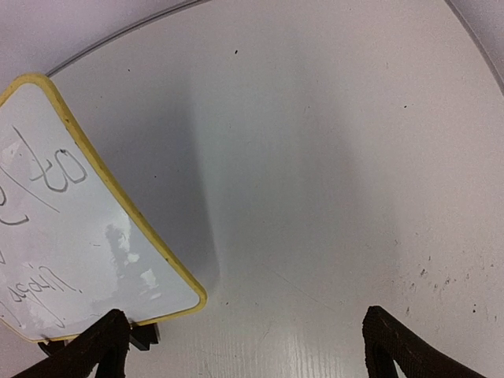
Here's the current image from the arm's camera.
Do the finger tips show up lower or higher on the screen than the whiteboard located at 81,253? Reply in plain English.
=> In the image, the finger tips appear lower than the whiteboard located at 81,253.
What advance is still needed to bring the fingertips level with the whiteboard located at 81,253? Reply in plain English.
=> Ignoring sideways offset, the whiteboard located at 81,253 is ahead of the fingertips along the approach axis by 69 mm.
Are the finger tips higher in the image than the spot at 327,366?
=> Yep.
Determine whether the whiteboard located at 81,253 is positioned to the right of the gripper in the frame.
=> Nope
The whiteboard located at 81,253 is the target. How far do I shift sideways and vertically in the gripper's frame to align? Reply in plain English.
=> The in-plane displacement from the gripper axis to the whiteboard located at 81,253 amounts to 121 mm left and 29 mm down.
